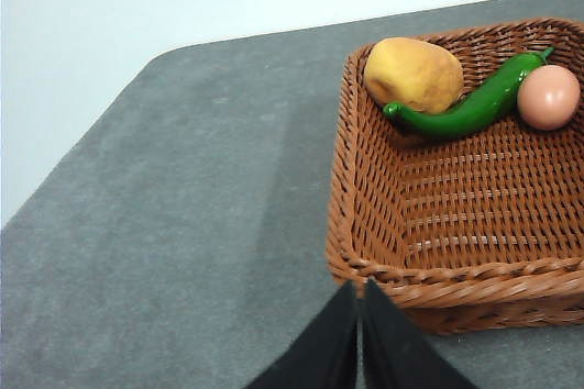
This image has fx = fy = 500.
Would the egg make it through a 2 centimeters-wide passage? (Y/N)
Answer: N
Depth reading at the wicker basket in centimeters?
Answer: It's about 29.9 centimeters away.
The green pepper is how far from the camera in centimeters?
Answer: 38.2 centimeters, roughly.
